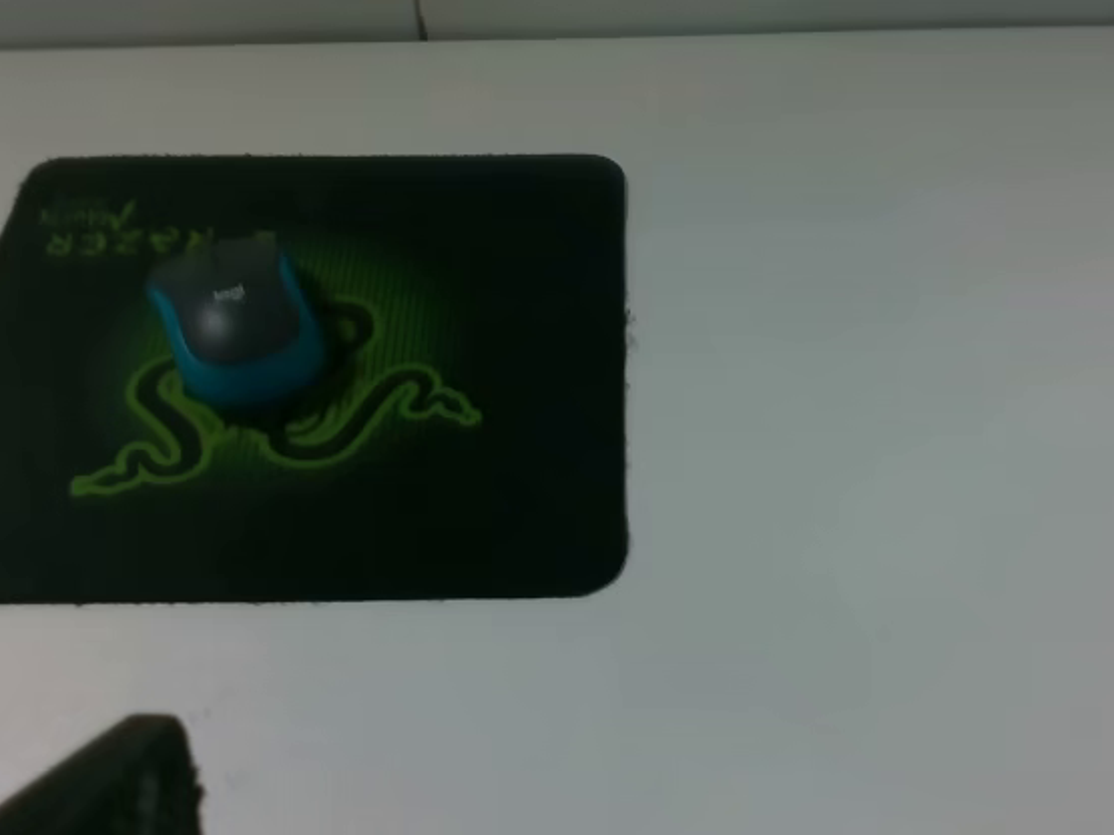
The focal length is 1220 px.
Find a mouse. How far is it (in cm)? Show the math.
Location: (235, 324)
Edge pixels: (204, 245), (274, 403)
Span in pixels = sqrt((274 - 204)**2 + (403 - 245)**2) = 173 px
True span ~ 6.4 cm
Distance from the camera = focal length * true span / span in pixels = 1220 * 6.4 / 173 = 45.1 cm
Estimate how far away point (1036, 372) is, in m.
0.490
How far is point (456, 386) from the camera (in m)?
0.487
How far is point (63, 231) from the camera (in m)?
0.546
